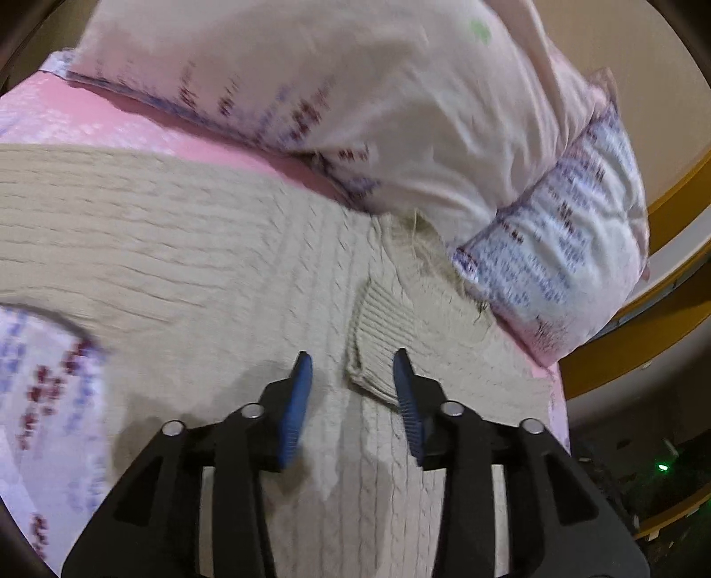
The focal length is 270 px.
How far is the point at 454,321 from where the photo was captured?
0.279m

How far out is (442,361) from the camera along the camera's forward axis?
0.230 m

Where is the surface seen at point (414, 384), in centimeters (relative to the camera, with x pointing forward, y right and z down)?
(9.3, 2.2, 3.4)

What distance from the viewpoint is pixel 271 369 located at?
131mm

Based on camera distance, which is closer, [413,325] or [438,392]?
[438,392]

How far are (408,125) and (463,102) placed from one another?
4.8 centimetres

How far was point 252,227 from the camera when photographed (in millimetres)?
164

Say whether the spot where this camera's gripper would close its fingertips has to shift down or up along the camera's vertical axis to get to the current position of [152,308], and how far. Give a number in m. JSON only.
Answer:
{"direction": "up", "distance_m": 0.026}

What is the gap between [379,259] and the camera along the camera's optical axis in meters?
0.225

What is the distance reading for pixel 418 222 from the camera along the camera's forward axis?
0.793ft

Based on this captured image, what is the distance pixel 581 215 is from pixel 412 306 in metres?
0.276

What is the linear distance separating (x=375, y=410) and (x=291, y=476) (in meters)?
0.069

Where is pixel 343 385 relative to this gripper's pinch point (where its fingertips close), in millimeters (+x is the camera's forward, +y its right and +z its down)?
(23, -6, 21)

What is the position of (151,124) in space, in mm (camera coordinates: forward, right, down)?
(147, -167, -136)

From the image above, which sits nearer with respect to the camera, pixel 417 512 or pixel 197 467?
pixel 197 467

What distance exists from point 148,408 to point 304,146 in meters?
0.209

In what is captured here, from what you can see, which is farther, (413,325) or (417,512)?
(413,325)

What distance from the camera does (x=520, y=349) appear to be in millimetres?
404

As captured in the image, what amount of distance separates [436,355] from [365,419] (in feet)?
0.338

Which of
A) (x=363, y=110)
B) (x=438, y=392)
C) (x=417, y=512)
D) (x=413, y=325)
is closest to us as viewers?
(x=438, y=392)

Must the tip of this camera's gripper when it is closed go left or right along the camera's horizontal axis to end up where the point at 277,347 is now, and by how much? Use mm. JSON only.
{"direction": "left", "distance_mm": 41}

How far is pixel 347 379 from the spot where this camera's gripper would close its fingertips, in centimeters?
3.2

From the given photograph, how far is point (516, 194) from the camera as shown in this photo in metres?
0.262

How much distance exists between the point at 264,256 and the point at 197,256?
0.042m

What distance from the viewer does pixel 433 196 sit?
0.746 ft

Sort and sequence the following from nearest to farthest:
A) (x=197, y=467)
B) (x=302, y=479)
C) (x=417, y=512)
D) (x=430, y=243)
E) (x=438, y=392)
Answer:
1. (x=197, y=467)
2. (x=438, y=392)
3. (x=302, y=479)
4. (x=417, y=512)
5. (x=430, y=243)

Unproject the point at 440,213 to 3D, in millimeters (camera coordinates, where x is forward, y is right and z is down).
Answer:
(241, 80, -71)
